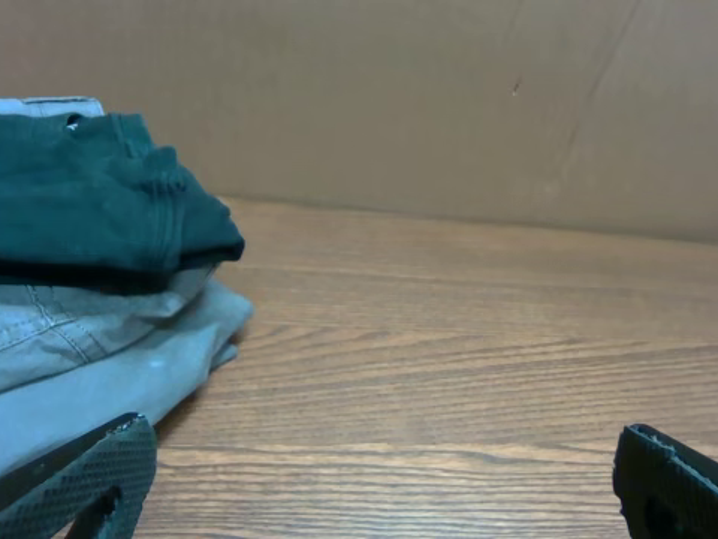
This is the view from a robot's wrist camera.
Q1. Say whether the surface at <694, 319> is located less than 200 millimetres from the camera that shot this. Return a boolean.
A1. False

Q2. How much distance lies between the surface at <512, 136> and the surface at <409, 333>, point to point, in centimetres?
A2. Around 31.4 centimetres

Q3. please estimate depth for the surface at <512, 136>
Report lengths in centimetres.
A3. Around 58.8 centimetres

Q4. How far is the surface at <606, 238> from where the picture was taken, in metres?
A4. Around 0.667 metres

